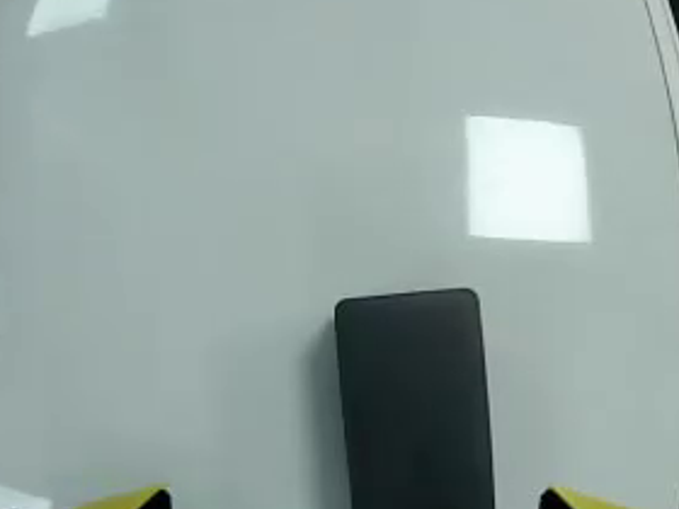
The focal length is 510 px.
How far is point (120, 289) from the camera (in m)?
0.201
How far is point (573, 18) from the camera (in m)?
0.207
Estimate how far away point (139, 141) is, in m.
0.206
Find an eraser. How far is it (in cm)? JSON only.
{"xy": [418, 449], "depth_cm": 15.2}
